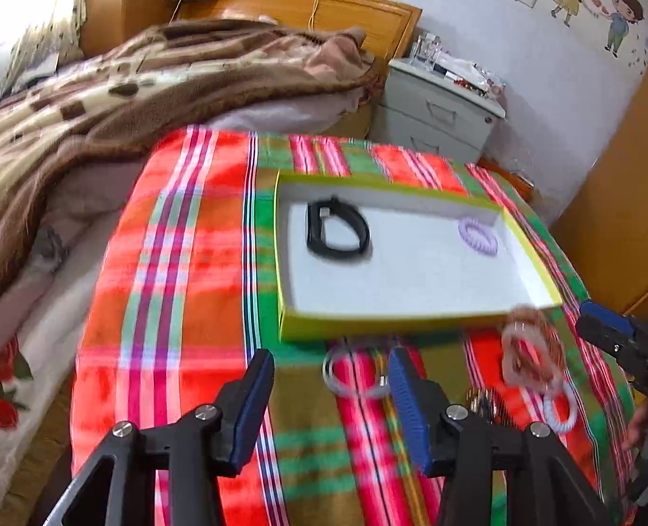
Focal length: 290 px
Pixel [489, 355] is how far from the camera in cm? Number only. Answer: 20.6
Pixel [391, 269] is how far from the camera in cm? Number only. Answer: 24.3
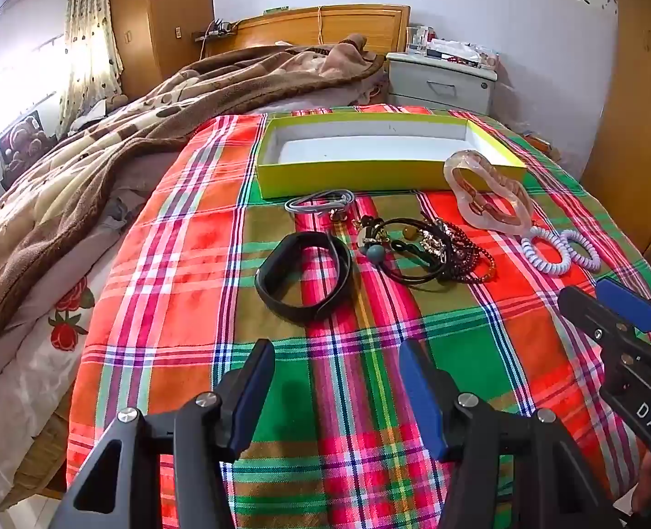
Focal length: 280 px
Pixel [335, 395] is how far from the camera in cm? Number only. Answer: 12.7
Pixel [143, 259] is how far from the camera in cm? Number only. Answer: 19.8
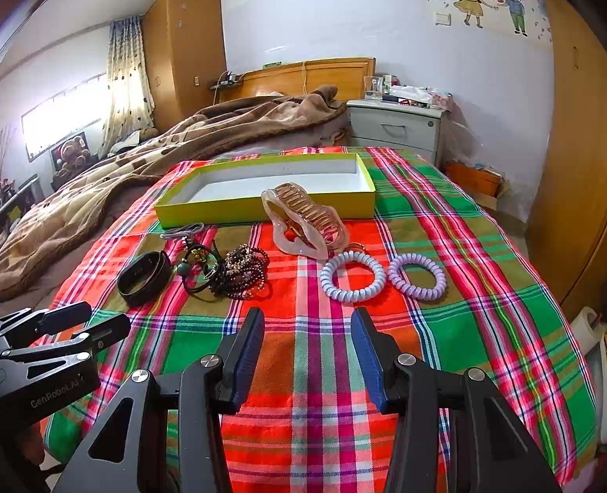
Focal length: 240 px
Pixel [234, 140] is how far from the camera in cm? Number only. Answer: 68.1
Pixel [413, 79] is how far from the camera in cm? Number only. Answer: 101.7
